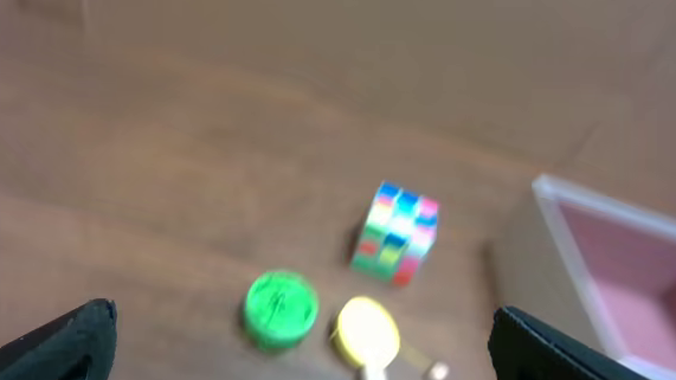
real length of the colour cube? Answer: 8.4 cm, roughly.
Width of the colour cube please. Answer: It measures about 5.5 cm.
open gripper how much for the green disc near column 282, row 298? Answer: Approximately 5.2 cm.
